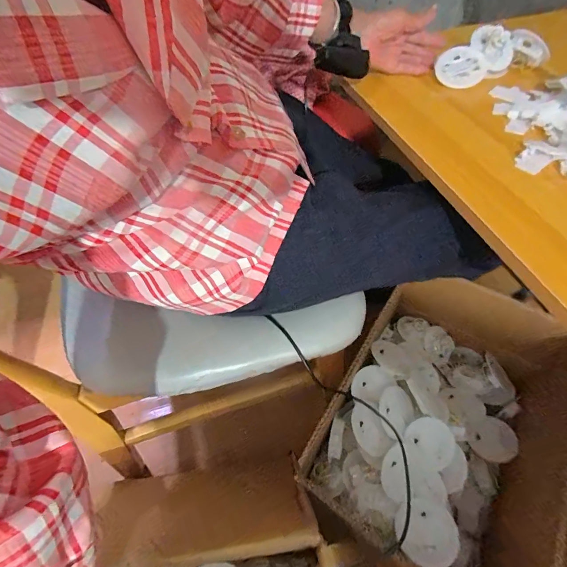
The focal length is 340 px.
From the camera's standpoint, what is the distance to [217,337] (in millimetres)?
407

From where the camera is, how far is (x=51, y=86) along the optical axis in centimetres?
13.6

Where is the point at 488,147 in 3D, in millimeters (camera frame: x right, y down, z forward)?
(241, -160, 397)

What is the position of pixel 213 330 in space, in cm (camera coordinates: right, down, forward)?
(-8.3, 5.6, 41.0)

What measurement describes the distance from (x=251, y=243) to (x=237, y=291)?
5.1cm

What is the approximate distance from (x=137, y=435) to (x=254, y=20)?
578 mm

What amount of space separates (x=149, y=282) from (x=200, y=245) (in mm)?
85

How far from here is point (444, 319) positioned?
2.039 feet

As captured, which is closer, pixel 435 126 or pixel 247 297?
pixel 247 297

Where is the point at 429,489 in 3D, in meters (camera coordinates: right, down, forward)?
(0.182, 0.257, 0.429)

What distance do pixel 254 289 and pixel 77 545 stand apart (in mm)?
239

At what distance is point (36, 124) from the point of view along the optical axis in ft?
0.484

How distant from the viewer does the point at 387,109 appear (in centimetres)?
48.5

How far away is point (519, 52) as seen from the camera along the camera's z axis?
50.0 centimetres

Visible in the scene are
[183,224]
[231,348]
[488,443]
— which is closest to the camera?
[183,224]

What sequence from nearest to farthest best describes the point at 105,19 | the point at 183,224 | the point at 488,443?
the point at 105,19 < the point at 183,224 < the point at 488,443

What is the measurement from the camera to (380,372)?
49.0 centimetres

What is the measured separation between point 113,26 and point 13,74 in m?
0.053

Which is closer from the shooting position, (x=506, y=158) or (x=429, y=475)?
(x=506, y=158)

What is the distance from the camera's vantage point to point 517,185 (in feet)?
1.150

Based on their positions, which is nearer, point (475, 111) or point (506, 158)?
point (506, 158)

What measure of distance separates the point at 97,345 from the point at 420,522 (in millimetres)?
436

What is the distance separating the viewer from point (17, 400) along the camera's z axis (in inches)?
9.02
